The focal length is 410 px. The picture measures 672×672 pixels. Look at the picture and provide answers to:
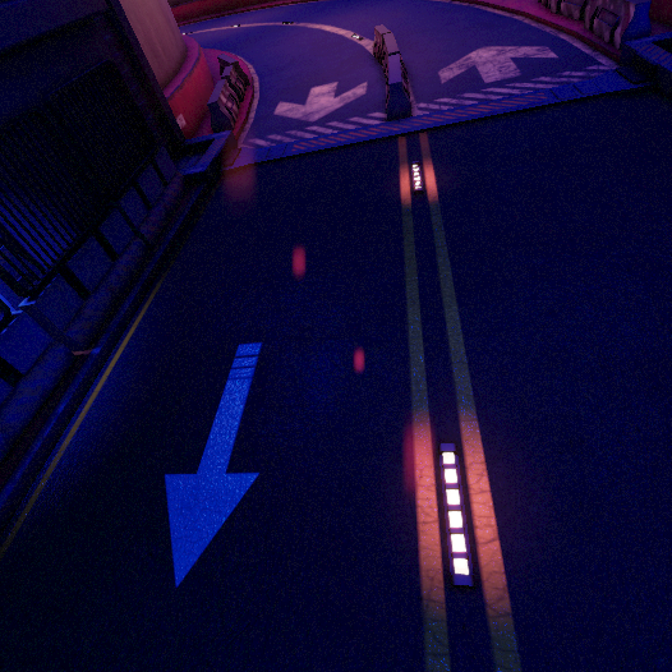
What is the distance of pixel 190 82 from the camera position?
13.2 m

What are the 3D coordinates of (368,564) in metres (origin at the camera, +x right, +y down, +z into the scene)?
(0.28, 1.95, 3.61)

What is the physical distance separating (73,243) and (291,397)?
14.7 ft

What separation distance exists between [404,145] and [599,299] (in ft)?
19.2

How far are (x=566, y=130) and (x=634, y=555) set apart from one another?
7585 mm

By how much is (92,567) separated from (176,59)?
15984 millimetres

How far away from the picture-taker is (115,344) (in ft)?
21.2

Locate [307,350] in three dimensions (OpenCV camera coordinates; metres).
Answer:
(-0.38, 0.18, 5.46)

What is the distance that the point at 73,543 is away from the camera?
4.37 meters

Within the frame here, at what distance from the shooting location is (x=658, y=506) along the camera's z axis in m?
3.41

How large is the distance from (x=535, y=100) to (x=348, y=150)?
4263 mm

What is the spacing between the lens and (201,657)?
3.44 metres

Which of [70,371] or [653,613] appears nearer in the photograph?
[653,613]

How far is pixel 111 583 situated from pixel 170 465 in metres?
1.17

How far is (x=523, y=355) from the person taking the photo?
4.64 m

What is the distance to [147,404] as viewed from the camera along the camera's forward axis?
17.9ft

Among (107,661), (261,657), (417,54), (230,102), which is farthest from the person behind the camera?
(417,54)

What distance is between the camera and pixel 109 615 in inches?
150

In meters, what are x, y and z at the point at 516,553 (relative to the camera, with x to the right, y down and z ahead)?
(1.47, 1.76, 3.42)

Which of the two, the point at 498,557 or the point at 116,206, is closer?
the point at 498,557

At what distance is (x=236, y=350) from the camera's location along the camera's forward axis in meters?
5.76

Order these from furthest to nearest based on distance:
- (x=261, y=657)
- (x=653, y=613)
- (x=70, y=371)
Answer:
(x=70, y=371) > (x=261, y=657) > (x=653, y=613)

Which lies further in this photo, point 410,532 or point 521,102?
point 521,102
